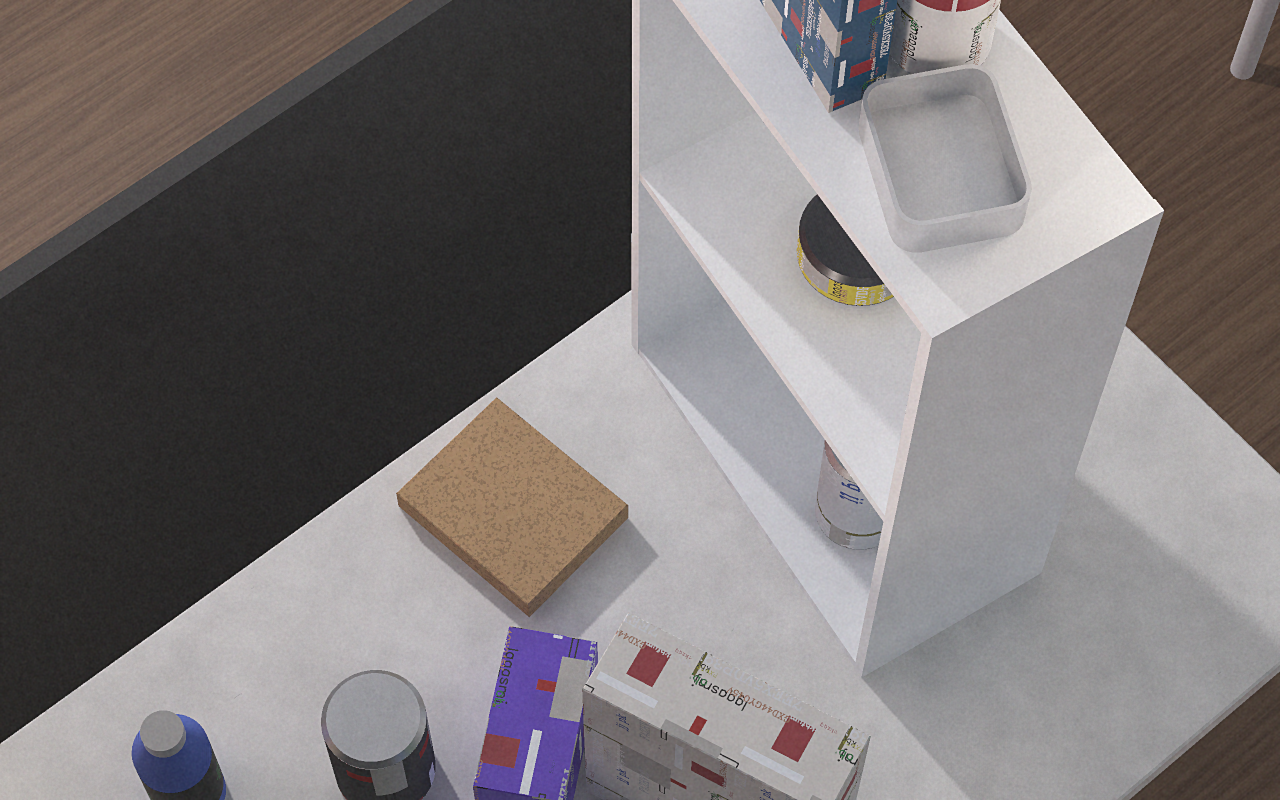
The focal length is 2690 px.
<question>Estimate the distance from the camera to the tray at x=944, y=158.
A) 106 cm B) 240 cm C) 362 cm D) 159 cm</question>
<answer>D</answer>
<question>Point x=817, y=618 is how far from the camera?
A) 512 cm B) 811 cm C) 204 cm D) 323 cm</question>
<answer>C</answer>
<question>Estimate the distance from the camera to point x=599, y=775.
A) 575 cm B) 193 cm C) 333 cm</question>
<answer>B</answer>
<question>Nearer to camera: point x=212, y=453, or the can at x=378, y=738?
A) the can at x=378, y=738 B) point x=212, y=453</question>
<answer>A</answer>
